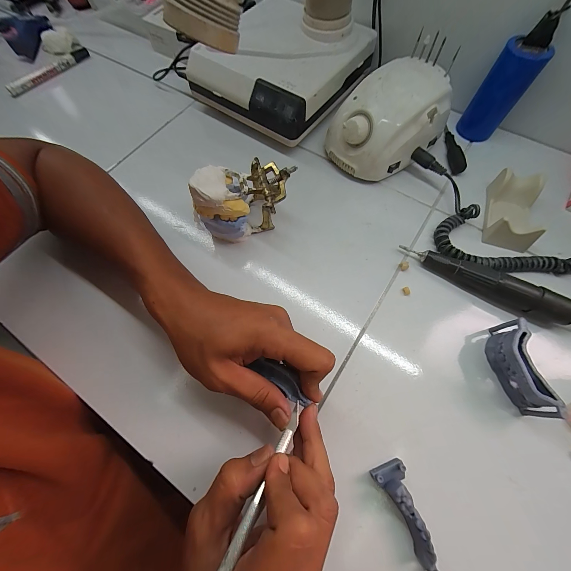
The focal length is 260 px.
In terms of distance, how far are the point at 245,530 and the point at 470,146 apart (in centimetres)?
49.7

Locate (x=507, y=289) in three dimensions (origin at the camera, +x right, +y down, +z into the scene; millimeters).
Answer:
(225, 4, 262)

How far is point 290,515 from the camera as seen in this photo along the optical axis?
13.6 centimetres

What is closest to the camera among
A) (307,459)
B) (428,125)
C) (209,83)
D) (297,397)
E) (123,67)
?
(307,459)

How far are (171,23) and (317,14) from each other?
0.208 meters

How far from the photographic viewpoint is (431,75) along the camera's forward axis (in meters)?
0.302

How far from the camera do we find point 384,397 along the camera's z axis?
0.247 metres

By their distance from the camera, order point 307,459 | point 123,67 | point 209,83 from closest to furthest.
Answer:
point 307,459, point 209,83, point 123,67

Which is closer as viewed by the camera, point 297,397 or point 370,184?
point 297,397

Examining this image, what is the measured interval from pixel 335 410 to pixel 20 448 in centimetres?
24.9

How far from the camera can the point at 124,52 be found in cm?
43.6

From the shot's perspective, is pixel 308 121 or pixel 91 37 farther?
pixel 91 37

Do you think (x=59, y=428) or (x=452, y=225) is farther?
(x=452, y=225)

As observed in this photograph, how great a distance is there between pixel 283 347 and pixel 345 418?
0.109 m

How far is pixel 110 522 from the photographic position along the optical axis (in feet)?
0.802

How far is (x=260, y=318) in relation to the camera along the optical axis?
201 millimetres

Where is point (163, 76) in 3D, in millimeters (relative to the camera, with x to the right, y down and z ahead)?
(-195, -334, 413)

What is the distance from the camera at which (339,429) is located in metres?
0.238

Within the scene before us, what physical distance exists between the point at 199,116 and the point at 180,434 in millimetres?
438

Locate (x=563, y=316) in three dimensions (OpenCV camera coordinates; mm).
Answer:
(269, 30, 250)

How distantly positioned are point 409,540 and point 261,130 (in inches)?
18.19

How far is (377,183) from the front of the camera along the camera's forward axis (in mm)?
347

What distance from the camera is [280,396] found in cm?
20.8
